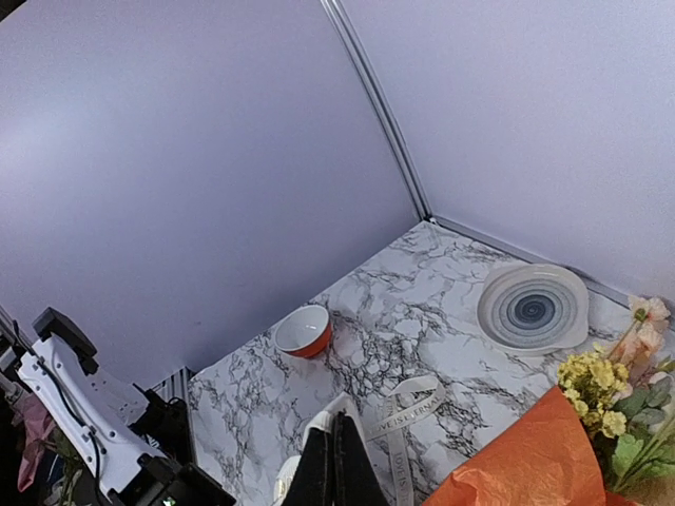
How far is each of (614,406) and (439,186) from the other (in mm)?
628

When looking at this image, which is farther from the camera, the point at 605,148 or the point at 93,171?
the point at 93,171

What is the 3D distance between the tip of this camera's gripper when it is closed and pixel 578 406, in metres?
0.350

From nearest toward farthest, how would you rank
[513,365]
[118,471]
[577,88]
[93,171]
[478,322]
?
[118,471]
[577,88]
[513,365]
[478,322]
[93,171]

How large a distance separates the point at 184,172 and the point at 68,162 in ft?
0.845

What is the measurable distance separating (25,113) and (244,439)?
774mm

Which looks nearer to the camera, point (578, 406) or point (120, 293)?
point (578, 406)

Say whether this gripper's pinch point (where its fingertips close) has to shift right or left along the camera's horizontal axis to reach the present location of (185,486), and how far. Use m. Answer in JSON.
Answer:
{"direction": "left", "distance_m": 0.116}

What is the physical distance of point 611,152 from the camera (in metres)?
0.365

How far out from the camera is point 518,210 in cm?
61.0

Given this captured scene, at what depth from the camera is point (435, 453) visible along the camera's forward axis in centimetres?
40.7

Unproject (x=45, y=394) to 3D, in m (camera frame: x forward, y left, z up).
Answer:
(0.257, 0.271, -0.139)

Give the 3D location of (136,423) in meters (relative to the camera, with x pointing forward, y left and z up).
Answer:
(0.534, 0.341, -0.308)

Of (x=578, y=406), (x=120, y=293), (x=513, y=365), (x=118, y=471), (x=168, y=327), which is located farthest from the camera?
(x=168, y=327)

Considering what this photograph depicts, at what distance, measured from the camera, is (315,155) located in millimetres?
807

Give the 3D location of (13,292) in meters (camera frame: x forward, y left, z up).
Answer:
(0.611, 0.722, -0.098)

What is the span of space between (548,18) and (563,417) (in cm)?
46.2

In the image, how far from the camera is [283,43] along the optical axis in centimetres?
70.1

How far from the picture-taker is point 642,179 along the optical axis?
13.25 inches

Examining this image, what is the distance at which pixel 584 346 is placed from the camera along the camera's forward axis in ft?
1.360

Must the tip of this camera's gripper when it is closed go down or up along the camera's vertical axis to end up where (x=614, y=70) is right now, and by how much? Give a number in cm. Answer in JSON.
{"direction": "up", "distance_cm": 26.1}

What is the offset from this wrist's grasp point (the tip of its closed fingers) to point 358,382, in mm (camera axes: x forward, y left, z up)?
(480, -47, -167)

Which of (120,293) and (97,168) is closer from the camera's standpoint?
(97,168)

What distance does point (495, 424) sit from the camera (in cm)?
40.0

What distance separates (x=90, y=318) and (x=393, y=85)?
869 millimetres

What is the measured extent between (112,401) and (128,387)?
0.149 feet

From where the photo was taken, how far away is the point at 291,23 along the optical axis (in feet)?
2.273
